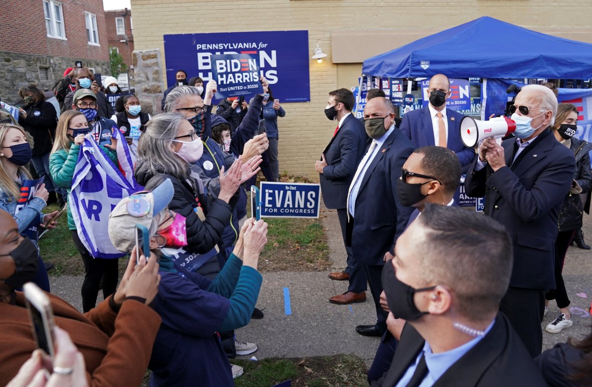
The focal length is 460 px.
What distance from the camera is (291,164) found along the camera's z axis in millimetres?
11086

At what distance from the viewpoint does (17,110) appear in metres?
8.17

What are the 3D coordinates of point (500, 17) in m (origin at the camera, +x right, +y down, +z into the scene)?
(4.68, -4.02, 10.55)

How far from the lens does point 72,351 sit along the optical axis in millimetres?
1188

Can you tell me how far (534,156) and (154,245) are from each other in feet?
8.25

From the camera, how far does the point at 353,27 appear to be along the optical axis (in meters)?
10.5

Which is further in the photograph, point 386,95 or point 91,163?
point 386,95

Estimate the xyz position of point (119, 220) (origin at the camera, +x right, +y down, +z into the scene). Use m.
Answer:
(-0.77, 0.12, 2.01)

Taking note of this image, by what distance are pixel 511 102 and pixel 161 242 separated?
5.67 metres

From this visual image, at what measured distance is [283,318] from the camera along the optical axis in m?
4.88

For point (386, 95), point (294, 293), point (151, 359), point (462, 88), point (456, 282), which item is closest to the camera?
point (456, 282)

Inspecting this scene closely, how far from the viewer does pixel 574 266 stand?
234 inches

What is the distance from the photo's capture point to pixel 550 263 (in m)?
3.05

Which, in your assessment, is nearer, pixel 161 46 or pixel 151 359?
pixel 151 359

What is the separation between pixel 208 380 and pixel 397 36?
9.58m

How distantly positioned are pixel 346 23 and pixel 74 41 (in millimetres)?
23307

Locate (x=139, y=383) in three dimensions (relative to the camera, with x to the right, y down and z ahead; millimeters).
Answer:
(-594, 723, 1755)

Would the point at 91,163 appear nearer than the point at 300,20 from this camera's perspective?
Yes

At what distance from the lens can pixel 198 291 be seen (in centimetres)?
213

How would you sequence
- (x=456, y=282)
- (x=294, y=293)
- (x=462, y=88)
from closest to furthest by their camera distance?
1. (x=456, y=282)
2. (x=294, y=293)
3. (x=462, y=88)

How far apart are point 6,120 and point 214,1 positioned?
21.1 feet

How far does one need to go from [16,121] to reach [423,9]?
8612 mm

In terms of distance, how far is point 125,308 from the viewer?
174 centimetres
